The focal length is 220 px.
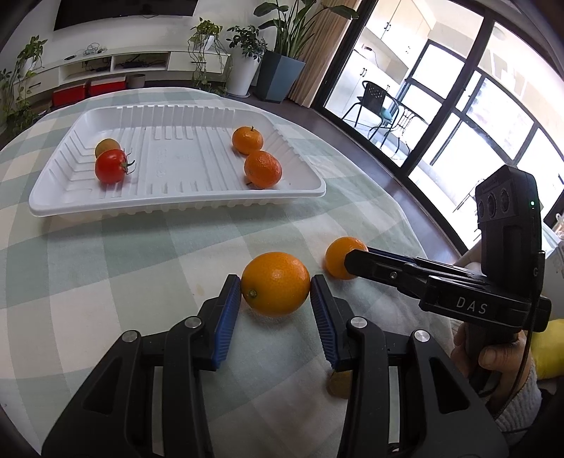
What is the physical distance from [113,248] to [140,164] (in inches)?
4.37

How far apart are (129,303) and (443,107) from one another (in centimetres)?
232.6

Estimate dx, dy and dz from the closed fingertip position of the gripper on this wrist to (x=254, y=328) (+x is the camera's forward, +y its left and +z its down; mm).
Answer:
(6, 14, 36)

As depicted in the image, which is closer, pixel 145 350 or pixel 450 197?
pixel 145 350

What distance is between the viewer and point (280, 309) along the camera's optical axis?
0.11 m

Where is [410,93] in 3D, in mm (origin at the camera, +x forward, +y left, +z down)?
(2536, -2202, -2149)

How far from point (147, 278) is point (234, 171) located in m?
0.16

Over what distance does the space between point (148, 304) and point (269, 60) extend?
2.40 m

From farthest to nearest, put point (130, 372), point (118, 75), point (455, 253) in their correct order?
point (455, 253)
point (118, 75)
point (130, 372)

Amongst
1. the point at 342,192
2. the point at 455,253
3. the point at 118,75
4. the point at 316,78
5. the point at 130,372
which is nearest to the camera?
the point at 130,372

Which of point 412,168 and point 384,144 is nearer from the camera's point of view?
point 412,168

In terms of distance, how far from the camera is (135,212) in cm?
15.8

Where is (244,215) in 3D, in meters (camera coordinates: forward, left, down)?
(0.203, 0.028, -0.009)

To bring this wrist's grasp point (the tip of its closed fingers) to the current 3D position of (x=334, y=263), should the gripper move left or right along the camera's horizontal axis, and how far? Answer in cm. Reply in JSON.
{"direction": "right", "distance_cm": 5.0}

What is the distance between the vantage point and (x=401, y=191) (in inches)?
74.21

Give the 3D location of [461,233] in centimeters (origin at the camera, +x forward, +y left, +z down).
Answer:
(169.4, -201.3, 9.1)

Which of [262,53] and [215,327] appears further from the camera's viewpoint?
[262,53]

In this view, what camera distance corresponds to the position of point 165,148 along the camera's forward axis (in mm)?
232

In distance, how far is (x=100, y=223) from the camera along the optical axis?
5.46 inches

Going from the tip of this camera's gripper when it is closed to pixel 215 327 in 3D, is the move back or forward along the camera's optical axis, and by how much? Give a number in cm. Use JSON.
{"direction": "back", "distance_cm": 5.5}

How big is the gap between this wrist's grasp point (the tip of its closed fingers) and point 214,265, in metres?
0.05

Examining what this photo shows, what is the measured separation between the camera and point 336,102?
8.453 feet

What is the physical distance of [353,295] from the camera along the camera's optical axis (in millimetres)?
183

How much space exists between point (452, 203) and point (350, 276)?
3119 mm

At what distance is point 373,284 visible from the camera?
0.656 feet

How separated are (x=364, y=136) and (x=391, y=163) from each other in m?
0.47

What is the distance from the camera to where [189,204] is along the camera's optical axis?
0.17 meters
